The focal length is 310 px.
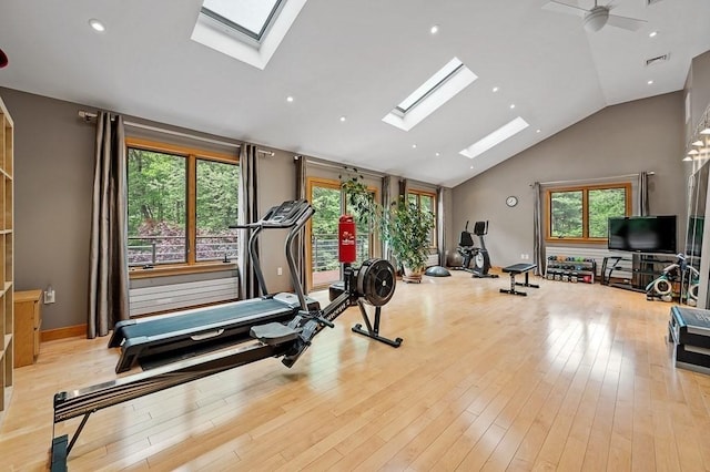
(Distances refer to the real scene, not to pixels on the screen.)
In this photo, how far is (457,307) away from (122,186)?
4.56 m

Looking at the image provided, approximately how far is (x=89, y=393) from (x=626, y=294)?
289 inches

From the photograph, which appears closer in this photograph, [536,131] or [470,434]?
[470,434]

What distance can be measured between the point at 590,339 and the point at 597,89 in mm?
5155

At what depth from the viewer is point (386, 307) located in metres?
4.57

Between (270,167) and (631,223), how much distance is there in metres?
6.78

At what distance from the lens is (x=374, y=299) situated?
3.04 meters

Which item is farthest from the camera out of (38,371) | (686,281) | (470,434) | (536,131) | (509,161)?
(509,161)

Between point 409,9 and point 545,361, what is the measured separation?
3.60 m

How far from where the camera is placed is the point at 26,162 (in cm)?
305

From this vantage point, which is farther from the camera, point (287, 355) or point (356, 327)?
point (356, 327)

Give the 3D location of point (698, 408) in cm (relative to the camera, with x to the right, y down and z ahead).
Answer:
(226, 114, 204)

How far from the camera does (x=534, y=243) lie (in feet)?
25.1

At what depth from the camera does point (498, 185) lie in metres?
8.39

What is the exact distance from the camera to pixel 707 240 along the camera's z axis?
11.1ft

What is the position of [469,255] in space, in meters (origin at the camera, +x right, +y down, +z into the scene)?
(2.93, 0.50, 7.90)

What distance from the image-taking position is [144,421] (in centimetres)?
189

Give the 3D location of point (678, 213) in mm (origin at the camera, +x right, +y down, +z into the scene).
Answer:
(6201, -436, 5941)

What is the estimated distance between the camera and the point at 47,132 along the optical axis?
3.16 meters

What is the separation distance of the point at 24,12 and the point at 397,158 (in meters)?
5.45

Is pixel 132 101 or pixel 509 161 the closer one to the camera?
pixel 132 101

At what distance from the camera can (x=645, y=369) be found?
2588 mm

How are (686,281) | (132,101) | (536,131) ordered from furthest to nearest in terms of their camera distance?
1. (536,131)
2. (686,281)
3. (132,101)
